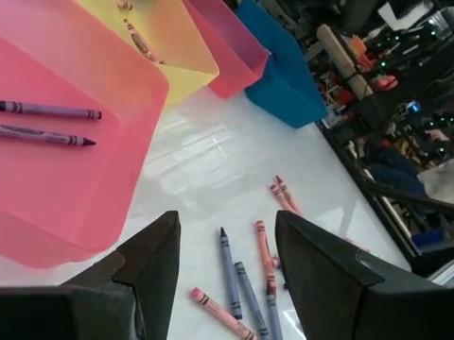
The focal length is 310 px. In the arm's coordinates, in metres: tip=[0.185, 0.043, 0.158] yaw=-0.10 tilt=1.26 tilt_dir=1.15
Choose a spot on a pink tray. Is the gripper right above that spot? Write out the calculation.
Pink tray: pixel (27, 198)
Where the gripper would land: (47, 326)
Error right in the image ≈ -0.043 m
Error up in the image ≈ 0.073 m
Image right, in the arm's axes = (cos(yaw), sin(yaw)) = (cos(-0.10), sin(-0.10)) = (0.995, -0.100)
Image up, in the arm's axes = (-sin(yaw), cos(yaw)) = (0.100, 0.995)
Move = error right × image right + error up × image up = -0.043 × (0.995, -0.100) + 0.073 × (0.100, 0.995) = (-0.035, 0.077) m
Target = tip + move = (0.185, 0.043) + (-0.035, 0.077) = (0.150, 0.120) m
Length of the move = √((-0.035)² + 0.077²) = 0.085 m
Lined up (within 0.02 m)? 0.085 ≥ 0.02, so no
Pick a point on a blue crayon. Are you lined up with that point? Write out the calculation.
Blue crayon: pixel (227, 258)
Where the gripper would land: (47, 326)
Error right in the image ≈ 0.151 m
Error up in the image ≈ 0.098 m
Image right, in the arm's axes = (cos(yaw), sin(yaw)) = (cos(-0.10), sin(-0.10)) = (0.995, -0.100)
Image up, in the arm's axes = (-sin(yaw), cos(yaw)) = (0.100, 0.995)
Move = error right × image right + error up × image up = 0.151 × (0.995, -0.100) + 0.098 × (0.100, 0.995) = (0.160, 0.082) m
Target = tip + move = (0.185, 0.043) + (0.160, 0.082) = (0.345, 0.125) m
Length of the move = √(0.160² + 0.082²) = 0.180 m
Lined up (within 0.02 m)? 0.180 ≥ 0.02, so no
